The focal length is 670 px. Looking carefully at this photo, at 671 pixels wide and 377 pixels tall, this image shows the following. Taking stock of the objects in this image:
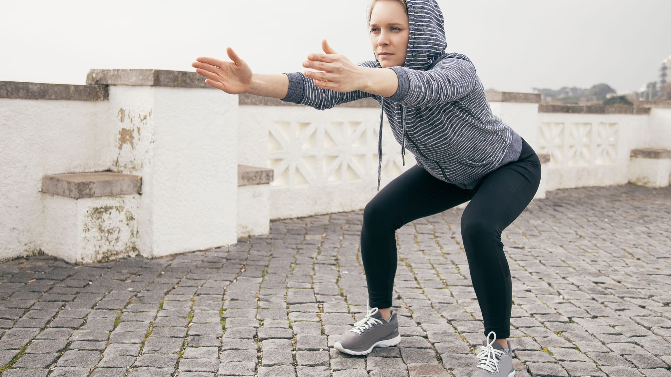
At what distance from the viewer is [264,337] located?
355cm

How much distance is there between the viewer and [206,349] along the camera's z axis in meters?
3.37

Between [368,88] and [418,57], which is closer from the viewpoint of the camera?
[368,88]

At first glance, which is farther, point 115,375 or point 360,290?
point 360,290

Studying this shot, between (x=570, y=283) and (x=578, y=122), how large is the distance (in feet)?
20.3

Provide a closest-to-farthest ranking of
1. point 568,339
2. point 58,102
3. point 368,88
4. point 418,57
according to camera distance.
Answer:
point 368,88, point 418,57, point 568,339, point 58,102

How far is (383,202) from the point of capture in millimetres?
3342

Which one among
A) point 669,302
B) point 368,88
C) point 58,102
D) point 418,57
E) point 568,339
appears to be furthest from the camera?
point 58,102

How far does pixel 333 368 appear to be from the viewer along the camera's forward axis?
3.19 meters

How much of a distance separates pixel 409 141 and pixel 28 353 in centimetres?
208

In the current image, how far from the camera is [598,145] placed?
35.6ft

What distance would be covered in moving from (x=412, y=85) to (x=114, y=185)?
3348 millimetres

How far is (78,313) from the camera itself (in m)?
3.86

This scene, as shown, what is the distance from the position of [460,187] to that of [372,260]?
58cm

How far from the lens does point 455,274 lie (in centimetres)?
504

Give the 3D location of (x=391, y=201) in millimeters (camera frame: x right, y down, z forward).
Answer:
(281, 65, 3344)

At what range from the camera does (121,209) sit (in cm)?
519

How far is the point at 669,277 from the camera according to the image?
5.18 metres

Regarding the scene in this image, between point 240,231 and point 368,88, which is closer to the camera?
point 368,88

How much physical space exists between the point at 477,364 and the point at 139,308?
6.65ft

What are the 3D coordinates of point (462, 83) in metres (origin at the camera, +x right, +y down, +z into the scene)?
(0.49, -0.41, 2.61)

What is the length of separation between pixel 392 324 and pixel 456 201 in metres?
0.72

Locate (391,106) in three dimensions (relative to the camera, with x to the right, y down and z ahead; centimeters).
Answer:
(25, -37, 304)
